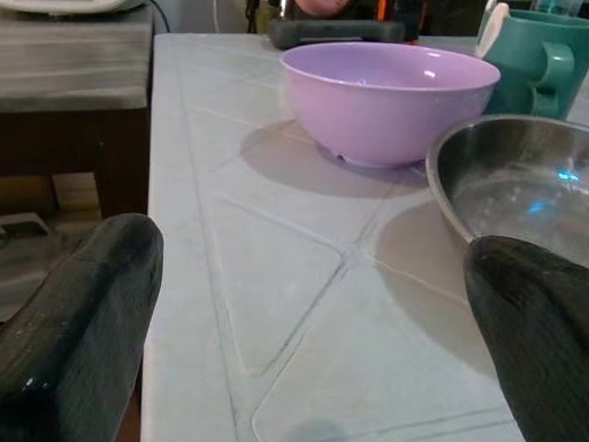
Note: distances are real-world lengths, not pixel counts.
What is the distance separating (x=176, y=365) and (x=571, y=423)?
0.127m

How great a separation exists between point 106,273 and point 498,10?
347 millimetres

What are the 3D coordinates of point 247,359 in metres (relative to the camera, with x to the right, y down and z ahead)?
(-0.017, 0.050, 0.168)

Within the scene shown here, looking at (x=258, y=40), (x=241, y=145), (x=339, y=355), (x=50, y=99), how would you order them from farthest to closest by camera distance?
1. (x=258, y=40)
2. (x=50, y=99)
3. (x=241, y=145)
4. (x=339, y=355)

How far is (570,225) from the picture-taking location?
0.246 meters

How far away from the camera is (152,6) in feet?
2.865

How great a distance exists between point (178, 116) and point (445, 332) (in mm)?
286

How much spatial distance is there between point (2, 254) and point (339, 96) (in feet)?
2.816

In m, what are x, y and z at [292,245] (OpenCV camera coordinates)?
(-0.001, 0.012, 0.234)

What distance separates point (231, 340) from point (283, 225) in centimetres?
8.7

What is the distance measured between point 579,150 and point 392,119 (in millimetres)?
105

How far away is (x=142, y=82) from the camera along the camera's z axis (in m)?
0.463

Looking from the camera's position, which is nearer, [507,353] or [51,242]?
[507,353]

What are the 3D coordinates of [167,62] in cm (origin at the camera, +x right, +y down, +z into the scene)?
(-15.1, -18.8, 54.8)

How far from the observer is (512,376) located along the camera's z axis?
0.083m

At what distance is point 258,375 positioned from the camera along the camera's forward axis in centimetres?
16.2

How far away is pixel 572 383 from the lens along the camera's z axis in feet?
0.221

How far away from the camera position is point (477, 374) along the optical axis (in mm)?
168

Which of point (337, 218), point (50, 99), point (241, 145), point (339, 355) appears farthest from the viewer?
point (50, 99)

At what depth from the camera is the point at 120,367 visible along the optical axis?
0.076 metres

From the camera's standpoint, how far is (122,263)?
7.7 centimetres

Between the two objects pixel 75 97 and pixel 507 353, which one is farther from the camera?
pixel 75 97

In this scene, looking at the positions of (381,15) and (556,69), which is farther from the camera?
(381,15)
